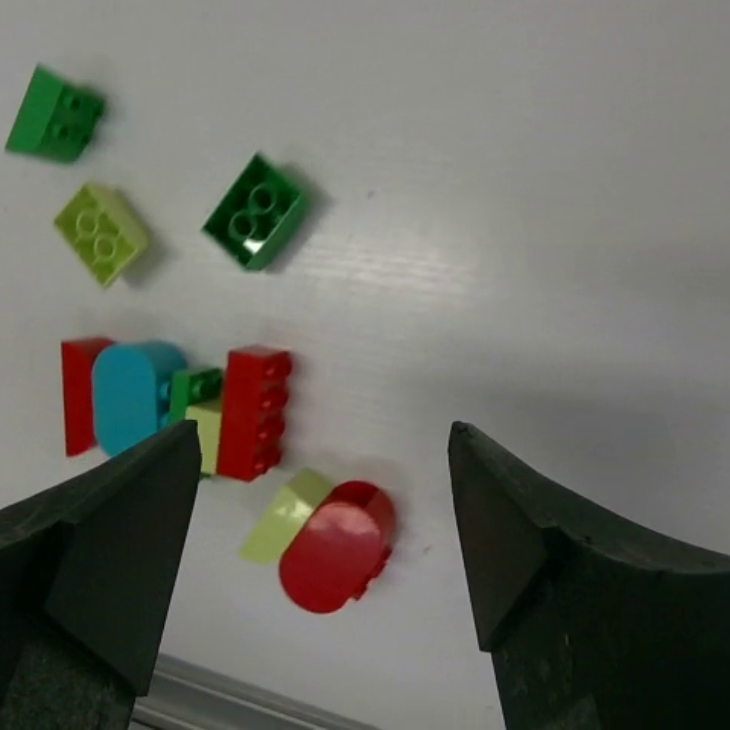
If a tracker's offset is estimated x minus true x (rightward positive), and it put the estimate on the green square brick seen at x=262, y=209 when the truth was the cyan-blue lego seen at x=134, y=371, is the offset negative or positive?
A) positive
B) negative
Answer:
A
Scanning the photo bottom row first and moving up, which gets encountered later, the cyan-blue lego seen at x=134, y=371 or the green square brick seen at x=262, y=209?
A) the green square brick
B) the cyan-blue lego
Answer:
A
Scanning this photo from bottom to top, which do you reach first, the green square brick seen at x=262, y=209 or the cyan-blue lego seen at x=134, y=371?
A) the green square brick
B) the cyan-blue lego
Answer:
B
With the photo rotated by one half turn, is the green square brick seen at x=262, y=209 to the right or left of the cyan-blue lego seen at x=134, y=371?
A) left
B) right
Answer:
A
